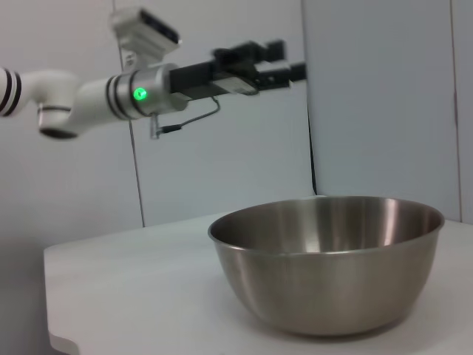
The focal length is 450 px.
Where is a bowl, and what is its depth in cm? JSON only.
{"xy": [319, 265], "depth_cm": 34.9}
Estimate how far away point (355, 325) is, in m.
0.371
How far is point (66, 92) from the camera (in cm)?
60.0
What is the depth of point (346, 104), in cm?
92.9
